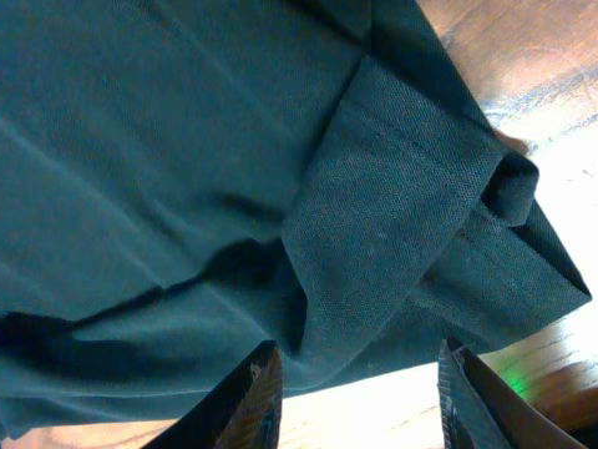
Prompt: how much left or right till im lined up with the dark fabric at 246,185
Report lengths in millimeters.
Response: 54 mm left, more or less.

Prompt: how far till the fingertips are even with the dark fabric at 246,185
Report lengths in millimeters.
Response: 111 mm or so.

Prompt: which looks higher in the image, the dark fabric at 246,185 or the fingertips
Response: In the image, the dark fabric at 246,185 appears higher than the fingertips.

